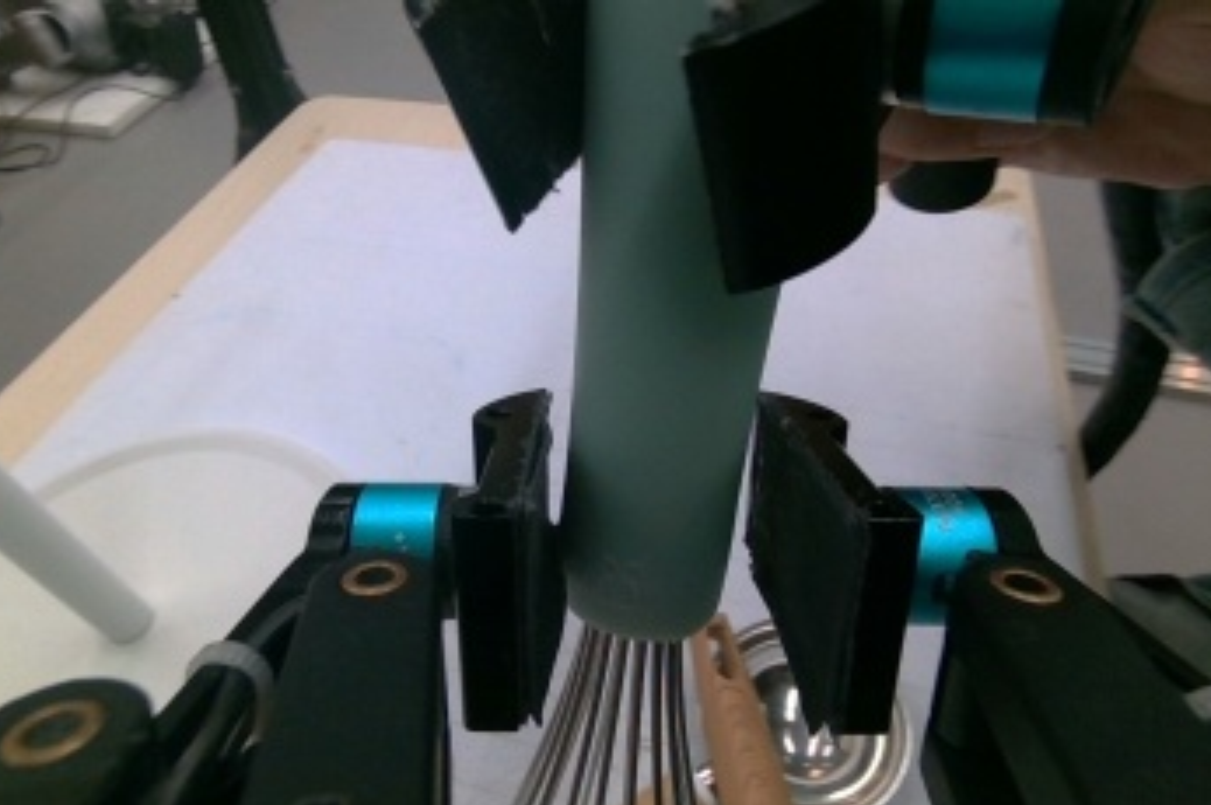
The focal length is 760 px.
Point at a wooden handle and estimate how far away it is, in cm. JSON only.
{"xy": [743, 757], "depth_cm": 24.7}
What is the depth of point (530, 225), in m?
0.50
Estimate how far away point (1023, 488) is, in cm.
34.5
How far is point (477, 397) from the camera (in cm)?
40.0
